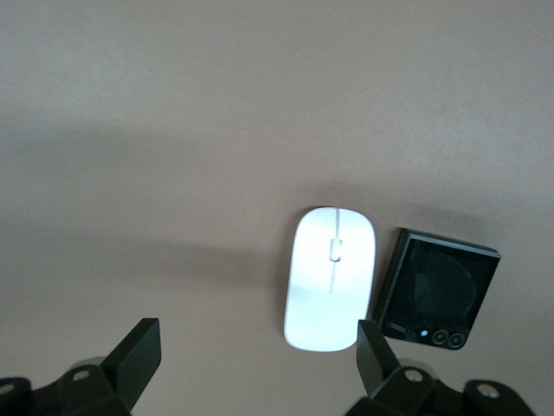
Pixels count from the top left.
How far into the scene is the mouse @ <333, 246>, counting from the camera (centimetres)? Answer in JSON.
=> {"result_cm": 22.7}
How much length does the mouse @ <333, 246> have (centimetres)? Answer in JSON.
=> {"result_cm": 10.8}
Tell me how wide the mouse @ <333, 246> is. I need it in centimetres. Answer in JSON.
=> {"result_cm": 5.6}
